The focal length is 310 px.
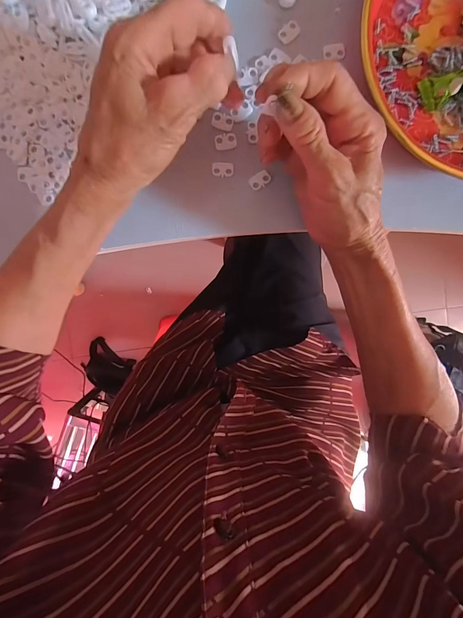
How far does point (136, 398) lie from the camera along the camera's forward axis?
0.37 metres

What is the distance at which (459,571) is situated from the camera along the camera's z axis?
0.19 m

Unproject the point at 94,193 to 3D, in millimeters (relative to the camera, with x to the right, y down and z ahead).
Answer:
(-80, -68, 182)

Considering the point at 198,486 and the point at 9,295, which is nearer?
the point at 9,295

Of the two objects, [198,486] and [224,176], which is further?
[224,176]

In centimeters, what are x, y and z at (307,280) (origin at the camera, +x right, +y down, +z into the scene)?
(10.3, -3.9, 42.3)

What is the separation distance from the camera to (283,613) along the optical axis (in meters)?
0.16

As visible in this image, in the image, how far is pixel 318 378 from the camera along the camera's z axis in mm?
407

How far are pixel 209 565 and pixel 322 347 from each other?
28.4 cm

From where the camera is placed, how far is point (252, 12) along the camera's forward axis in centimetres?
25.6

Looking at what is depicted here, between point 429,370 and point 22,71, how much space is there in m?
0.40

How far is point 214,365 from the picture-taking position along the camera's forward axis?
1.278ft

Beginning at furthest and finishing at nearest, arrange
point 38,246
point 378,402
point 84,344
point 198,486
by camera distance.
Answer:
point 84,344 → point 378,402 → point 198,486 → point 38,246

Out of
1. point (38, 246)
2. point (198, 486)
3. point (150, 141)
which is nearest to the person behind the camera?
point (150, 141)

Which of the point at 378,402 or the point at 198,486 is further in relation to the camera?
the point at 378,402

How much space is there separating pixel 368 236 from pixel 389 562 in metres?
0.22

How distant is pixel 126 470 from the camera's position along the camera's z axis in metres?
0.26

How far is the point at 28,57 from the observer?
0.24 m

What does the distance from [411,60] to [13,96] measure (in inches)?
12.63

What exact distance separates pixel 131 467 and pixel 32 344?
127mm

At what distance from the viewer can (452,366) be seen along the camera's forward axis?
0.66 m

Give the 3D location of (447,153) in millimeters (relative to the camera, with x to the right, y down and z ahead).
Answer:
(184, -132, 262)

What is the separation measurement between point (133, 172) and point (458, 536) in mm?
317
